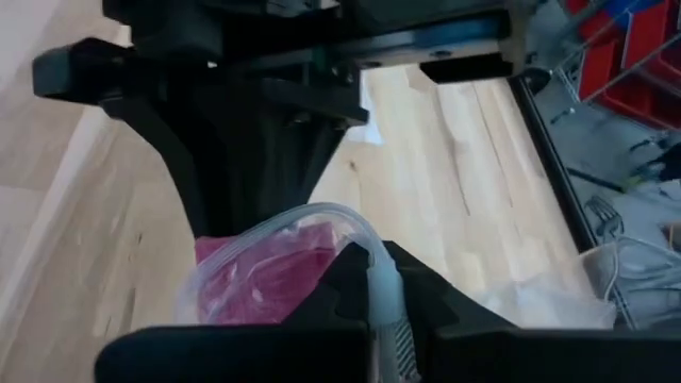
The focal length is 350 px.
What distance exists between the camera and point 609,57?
2438 millimetres

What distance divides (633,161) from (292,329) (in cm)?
383.5

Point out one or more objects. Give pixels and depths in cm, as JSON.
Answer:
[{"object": "roll", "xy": [266, 279], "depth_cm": 10.4}]

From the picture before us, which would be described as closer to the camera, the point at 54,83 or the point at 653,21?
the point at 54,83

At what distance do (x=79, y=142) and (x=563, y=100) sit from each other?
3179 mm

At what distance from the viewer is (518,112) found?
53.9 cm

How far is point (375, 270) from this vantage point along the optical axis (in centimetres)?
8.1

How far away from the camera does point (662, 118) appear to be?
2645mm

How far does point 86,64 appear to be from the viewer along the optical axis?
117 mm

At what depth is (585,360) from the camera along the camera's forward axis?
36 mm

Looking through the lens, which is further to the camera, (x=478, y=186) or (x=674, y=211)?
(x=674, y=211)

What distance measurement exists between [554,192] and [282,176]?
0.474 m

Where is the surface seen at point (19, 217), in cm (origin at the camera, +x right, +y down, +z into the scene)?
(-18.3, 1.4, 19.4)

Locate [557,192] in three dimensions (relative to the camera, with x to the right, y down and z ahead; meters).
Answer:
(0.296, 0.000, 0.468)

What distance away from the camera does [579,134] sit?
2693mm

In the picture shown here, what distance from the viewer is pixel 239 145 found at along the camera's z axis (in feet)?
0.353

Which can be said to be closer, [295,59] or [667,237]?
[295,59]

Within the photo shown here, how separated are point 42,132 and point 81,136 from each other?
0.068 feet
